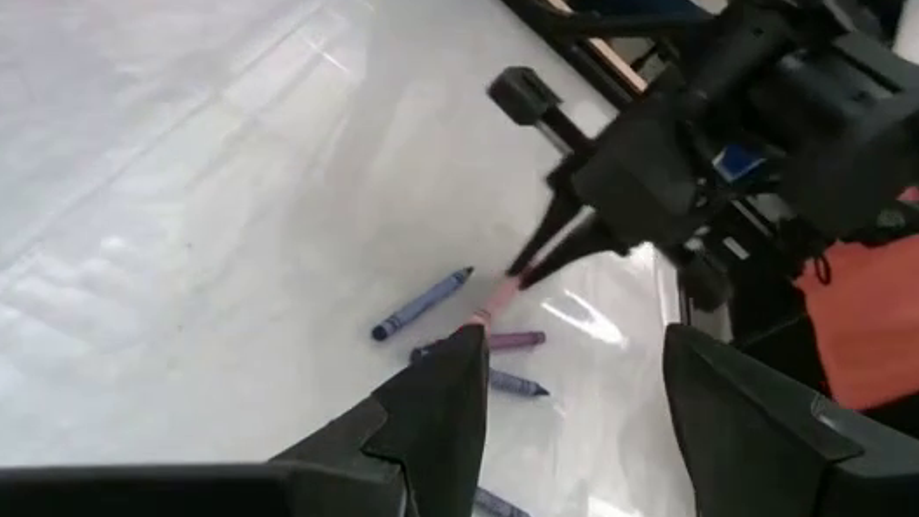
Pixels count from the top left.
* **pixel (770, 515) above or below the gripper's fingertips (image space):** below
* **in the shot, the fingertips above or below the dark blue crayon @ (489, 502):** above
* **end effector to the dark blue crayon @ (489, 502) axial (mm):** 132
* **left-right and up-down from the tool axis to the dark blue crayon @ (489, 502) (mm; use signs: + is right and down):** -28, 163
